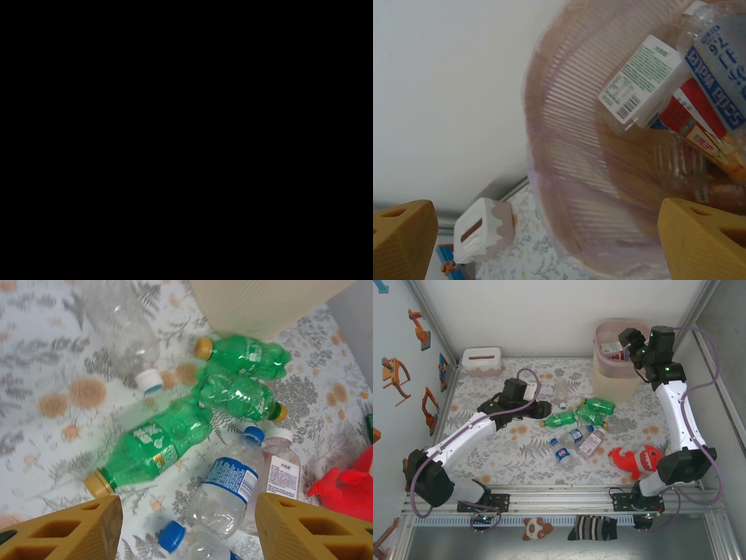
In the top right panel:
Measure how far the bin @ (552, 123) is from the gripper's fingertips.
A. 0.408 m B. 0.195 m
B. 0.195 m
